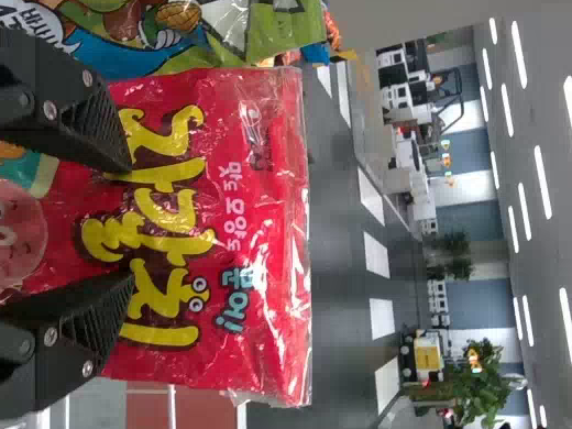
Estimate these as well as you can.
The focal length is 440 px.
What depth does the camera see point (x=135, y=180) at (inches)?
about 6.6 inches
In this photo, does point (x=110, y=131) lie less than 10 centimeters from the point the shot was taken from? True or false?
false
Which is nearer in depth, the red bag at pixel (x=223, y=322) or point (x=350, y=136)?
the red bag at pixel (x=223, y=322)
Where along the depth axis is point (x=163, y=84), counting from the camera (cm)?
about 18.2 centimeters
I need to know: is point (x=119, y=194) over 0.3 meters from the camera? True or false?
false
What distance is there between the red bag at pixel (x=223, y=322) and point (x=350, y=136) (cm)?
about 588.9 centimeters
